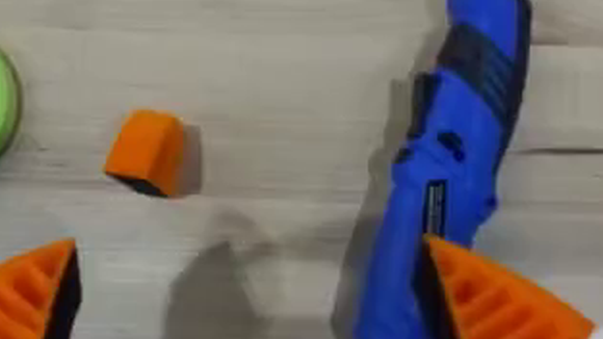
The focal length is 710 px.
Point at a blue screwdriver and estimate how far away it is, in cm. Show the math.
Position in the image: (467, 95)
Edge pixels: (392, 184), (494, 209)
Span in the image = √((494 − 392)² + (209 − 184)²) = 105 px
True span ≈ 5.3 cm
Depth = focal length × true span ÷ span in the image = 710 × 5.3 ÷ 105 = 35.8 cm
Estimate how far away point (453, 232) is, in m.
0.341
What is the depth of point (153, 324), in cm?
38.5
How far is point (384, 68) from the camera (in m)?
0.389
